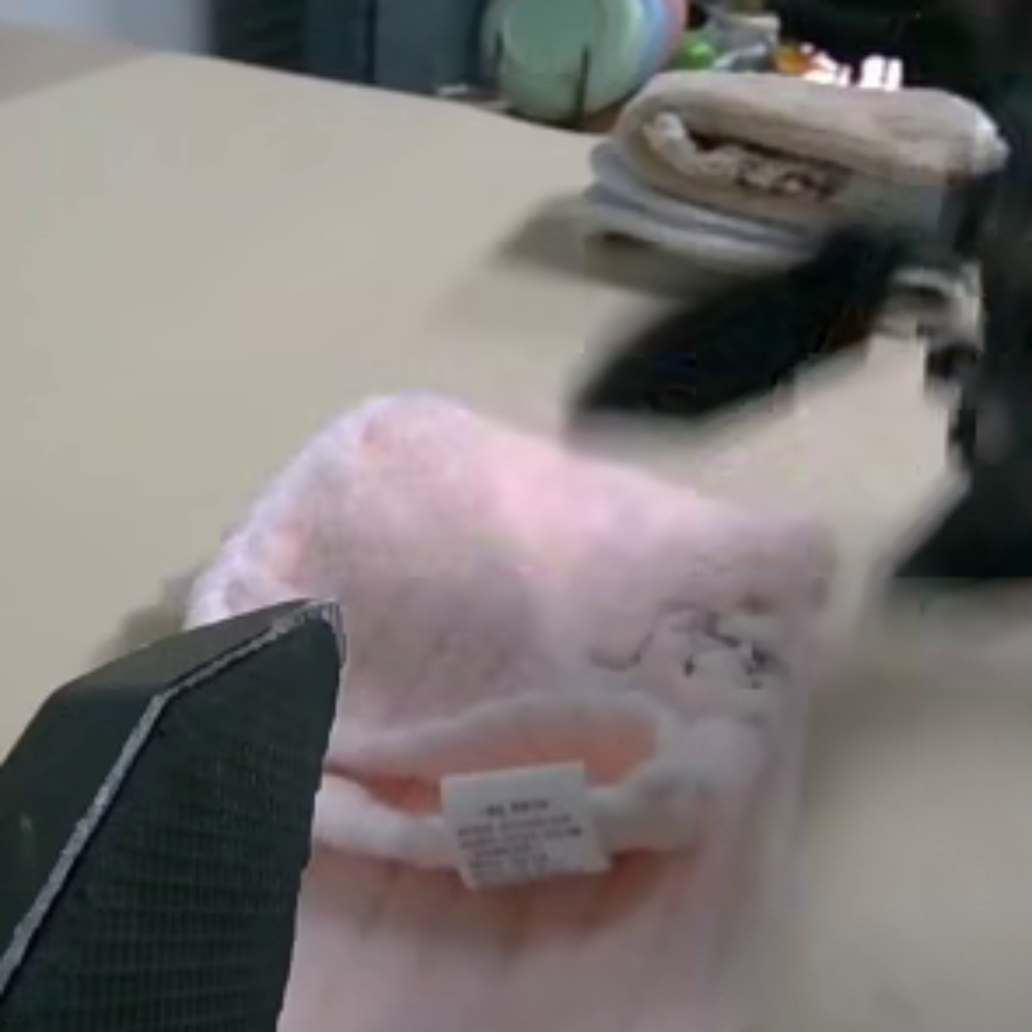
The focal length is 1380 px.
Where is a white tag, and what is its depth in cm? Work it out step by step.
Position in the image: (512, 820)
Edges: (450, 835), (592, 814)
Size in pixels = √((592 − 450)² + (835 − 814)²) = 144 px
Actual size ≈ 2.5 cm
Depth = focal length × actual size / size in pixels = 1380 × 2.5 / 144 = 24.0 cm
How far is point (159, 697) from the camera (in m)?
0.075
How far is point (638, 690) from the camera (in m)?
0.277
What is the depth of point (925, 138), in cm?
59.3
